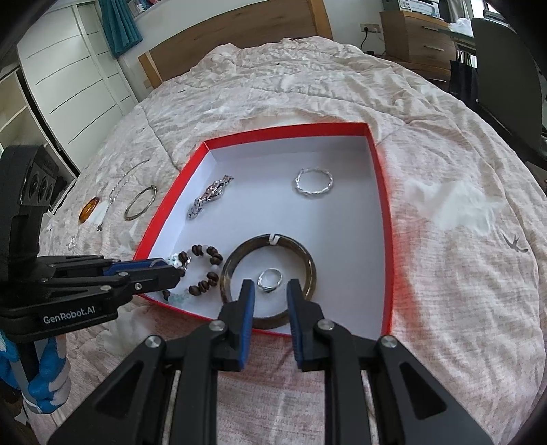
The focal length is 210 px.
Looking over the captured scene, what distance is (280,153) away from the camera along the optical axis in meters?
0.243

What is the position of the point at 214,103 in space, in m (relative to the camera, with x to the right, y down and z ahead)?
(-0.156, -0.349, 0.488)

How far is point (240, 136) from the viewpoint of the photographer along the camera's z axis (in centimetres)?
24.0

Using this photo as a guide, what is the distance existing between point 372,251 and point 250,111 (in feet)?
1.208

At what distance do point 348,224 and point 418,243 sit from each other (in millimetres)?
61

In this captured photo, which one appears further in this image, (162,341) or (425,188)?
(425,188)

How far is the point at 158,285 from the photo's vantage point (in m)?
0.136

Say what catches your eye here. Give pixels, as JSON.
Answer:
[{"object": "small silver ring", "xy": [269, 279]}, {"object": "dark bangle", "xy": [307, 259]}, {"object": "amber ring", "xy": [88, 208]}]

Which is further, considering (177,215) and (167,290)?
(177,215)

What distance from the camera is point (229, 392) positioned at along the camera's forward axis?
10.5 centimetres

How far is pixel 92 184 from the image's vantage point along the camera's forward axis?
1.551 feet

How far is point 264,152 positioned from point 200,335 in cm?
22.5

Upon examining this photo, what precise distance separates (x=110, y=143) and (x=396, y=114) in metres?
1.120

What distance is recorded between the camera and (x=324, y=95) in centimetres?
34.2

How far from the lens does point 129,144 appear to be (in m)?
0.537

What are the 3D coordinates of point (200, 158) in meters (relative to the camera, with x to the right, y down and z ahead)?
(-0.090, -0.093, 0.251)

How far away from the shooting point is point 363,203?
0.171m

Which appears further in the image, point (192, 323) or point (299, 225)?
point (299, 225)
